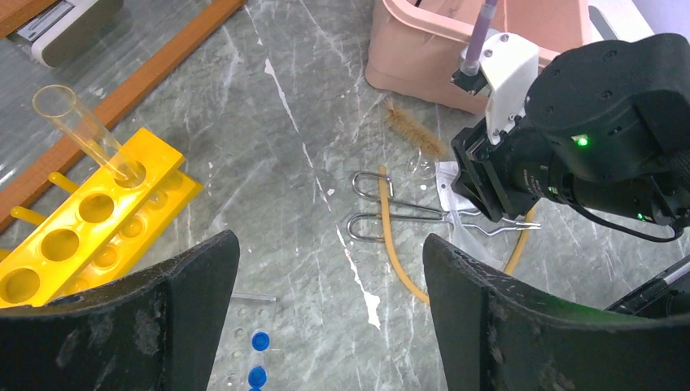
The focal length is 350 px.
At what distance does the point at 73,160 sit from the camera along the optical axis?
0.320 meters

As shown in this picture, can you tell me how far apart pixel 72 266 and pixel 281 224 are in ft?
0.585

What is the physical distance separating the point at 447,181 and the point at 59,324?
0.406 metres

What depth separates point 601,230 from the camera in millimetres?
463

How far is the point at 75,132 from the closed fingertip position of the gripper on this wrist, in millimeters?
152

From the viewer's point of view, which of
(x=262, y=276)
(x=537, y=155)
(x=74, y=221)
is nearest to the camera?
(x=74, y=221)

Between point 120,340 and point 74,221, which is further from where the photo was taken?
point 74,221

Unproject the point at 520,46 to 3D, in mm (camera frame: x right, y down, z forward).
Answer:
(130, -111, 256)

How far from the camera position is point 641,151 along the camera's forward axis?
186 millimetres

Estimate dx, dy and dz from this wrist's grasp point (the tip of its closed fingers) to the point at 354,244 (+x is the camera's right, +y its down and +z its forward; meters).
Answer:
(0.017, 0.033, 0.229)

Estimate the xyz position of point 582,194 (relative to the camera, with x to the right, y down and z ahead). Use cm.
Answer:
(16.7, -0.2, 24.4)

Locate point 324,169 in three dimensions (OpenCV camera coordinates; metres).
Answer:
(-0.022, -0.031, 0.393)

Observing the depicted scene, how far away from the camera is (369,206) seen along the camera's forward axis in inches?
15.52

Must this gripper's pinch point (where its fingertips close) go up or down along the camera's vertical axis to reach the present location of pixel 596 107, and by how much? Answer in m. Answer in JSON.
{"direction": "up", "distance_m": 0.063}

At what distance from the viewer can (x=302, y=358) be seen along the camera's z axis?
335 millimetres

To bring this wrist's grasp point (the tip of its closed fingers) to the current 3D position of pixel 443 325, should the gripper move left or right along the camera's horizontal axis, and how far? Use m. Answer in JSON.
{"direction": "right", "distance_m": 0.039}

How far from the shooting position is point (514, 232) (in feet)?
1.410

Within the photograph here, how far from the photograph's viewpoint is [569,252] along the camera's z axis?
44.2cm

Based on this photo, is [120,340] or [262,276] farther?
[262,276]

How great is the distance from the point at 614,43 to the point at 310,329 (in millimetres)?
318

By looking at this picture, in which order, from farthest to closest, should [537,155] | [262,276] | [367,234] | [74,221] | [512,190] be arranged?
[367,234] > [262,276] > [512,190] > [537,155] > [74,221]

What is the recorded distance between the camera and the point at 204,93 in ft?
1.258

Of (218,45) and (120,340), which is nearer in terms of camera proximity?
(120,340)

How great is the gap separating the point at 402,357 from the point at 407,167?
8.22 inches

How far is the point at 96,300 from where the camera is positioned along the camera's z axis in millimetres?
75

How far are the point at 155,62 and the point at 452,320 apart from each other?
0.380 meters

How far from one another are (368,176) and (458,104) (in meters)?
0.152
